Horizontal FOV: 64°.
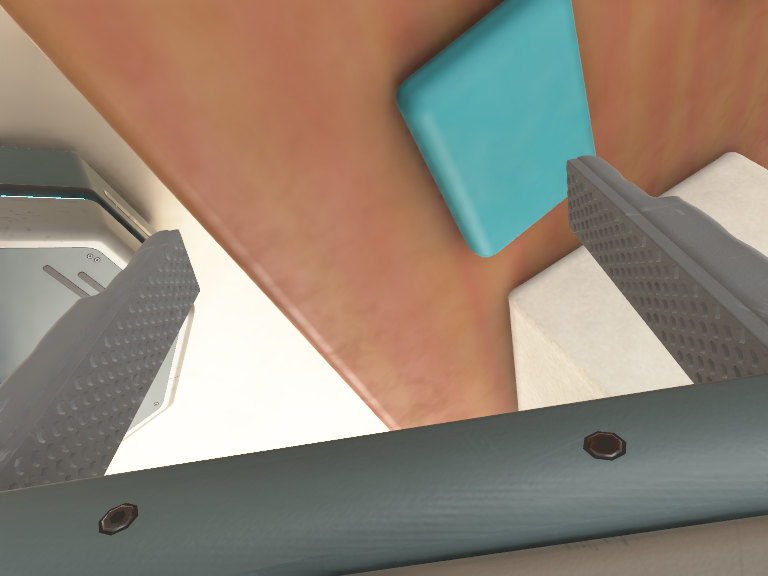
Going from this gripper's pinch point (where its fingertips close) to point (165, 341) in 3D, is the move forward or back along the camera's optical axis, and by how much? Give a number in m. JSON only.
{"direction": "back", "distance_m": 0.029}

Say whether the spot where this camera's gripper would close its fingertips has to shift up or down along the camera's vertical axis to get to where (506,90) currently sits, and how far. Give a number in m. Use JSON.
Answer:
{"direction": "up", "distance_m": 0.089}

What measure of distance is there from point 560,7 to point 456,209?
0.128m

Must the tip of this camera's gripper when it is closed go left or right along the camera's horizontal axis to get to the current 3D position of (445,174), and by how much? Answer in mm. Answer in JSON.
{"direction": "right", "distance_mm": 39}

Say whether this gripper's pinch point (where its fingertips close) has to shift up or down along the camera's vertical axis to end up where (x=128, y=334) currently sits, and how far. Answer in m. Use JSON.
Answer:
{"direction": "down", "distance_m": 0.032}

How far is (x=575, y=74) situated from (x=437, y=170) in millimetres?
98

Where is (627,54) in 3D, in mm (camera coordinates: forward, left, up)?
(418, -166, 159)

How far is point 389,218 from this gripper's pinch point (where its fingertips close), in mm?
194

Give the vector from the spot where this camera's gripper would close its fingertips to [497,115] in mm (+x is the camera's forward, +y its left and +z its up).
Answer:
(140, -67, 77)

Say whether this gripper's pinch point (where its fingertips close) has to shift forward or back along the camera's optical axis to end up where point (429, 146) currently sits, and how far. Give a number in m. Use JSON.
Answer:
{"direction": "forward", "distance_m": 0.136}

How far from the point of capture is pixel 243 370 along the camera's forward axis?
1568 millimetres

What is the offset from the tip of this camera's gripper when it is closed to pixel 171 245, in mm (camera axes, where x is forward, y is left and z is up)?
(-11, 65, -7)

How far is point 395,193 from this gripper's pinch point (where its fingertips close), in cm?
18.5

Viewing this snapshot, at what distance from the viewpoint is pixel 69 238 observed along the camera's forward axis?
822 mm

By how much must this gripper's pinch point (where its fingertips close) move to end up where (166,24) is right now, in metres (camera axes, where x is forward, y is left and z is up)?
(0.050, 0.088, 0.090)

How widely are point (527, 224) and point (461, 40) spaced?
5.85 inches

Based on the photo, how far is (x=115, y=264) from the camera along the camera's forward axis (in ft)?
2.885

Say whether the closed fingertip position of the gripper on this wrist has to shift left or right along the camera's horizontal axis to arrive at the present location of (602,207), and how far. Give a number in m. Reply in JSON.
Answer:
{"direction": "right", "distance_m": 0.063}

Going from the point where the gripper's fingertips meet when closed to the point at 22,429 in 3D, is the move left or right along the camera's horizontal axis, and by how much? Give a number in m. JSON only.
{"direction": "left", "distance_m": 0.065}

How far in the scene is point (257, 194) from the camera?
33.5cm
